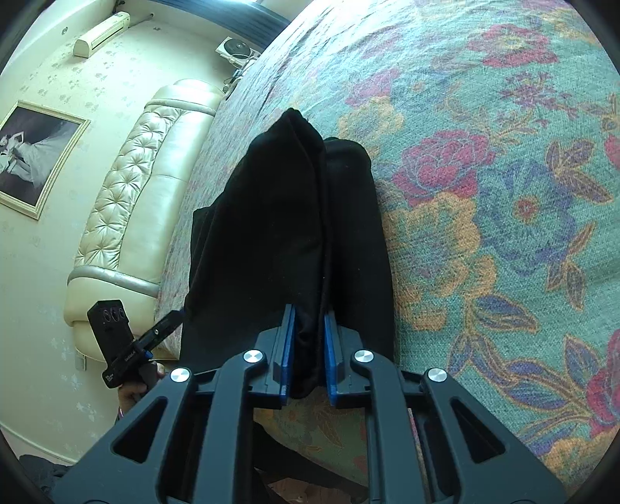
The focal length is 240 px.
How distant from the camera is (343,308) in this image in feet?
0.407

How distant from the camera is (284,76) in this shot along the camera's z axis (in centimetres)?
45.8

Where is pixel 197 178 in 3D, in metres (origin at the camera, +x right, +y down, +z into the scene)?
(-0.539, -0.344, 1.012)

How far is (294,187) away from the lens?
136 millimetres

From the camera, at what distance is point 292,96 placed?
362 mm

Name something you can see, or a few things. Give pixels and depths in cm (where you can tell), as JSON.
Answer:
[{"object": "black soft-fabric pants", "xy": [295, 233]}, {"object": "cream tufted leather headboard", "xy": [132, 202], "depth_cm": 104.0}]

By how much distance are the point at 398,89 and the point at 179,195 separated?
1.300 meters

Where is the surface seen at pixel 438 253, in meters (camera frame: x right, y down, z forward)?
(0.069, 0.001, 0.115)

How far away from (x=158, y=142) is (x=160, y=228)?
62.8 centimetres

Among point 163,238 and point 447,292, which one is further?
point 163,238

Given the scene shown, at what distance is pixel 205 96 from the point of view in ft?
4.577

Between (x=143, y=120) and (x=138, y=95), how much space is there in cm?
56.5

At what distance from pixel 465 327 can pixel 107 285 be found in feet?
4.249

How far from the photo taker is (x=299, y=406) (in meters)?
0.157

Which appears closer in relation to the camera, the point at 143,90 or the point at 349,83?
the point at 349,83

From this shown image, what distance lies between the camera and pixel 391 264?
138mm

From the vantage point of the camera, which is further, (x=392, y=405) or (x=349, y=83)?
(x=349, y=83)

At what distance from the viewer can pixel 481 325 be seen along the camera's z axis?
8.6 cm
